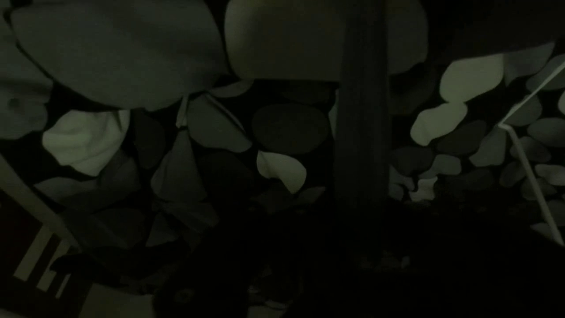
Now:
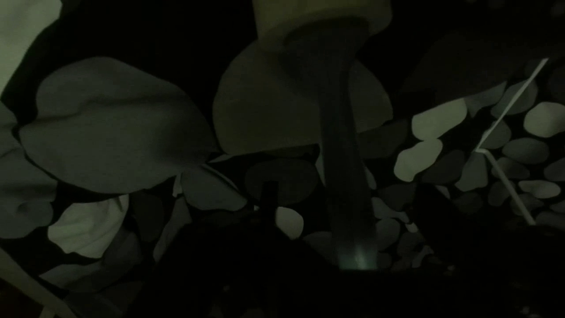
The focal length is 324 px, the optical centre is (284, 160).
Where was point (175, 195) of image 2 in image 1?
[178, 125]
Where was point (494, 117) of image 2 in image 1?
[528, 91]
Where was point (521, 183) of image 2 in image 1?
[537, 167]
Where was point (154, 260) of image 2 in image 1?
[151, 190]
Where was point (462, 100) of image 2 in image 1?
[501, 61]
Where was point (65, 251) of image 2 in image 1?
[60, 163]
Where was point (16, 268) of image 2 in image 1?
[16, 181]
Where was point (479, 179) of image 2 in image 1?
[495, 156]
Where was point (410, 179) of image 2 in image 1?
[425, 143]
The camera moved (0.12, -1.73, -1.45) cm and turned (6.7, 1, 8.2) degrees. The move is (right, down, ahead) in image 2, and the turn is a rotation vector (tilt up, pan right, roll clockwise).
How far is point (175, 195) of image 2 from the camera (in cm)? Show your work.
Match in image 1: (178, 125)
Lens distortion: small
Corrected for the turn = (178, 125) rotated by (-6.7, -1, -8.2) degrees = (171, 179)
Shift in y = 179 - 195 = -16 px
Pixels from centre = 179 - 160 = 19 px
Depth = (focal length * move down - pixels from centre * move ahead) / shift = (324 * (-1.73) - 19 * (-1.45)) / (-16) = (-560.52 - (-27.55)) / (-16) = -532.97 / (-16) = 33.3 cm
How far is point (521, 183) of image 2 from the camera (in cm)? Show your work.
Match in image 1: (537, 167)
Lens distortion: small
Corrected for the turn = (537, 167) rotated by (-6.7, -1, -8.2) degrees = (530, 169)
Shift in y = 169 - 183 = -14 px
Pixels from centre = 169 - 160 = 9 px
Depth = (focal length * move down - pixels from centre * move ahead) / shift = (324 * (-1.73) - 9 * (-1.45)) / (-14) = (-560.52 - (-13.05)) / (-14) = -547.47 / (-14) = 39.1 cm
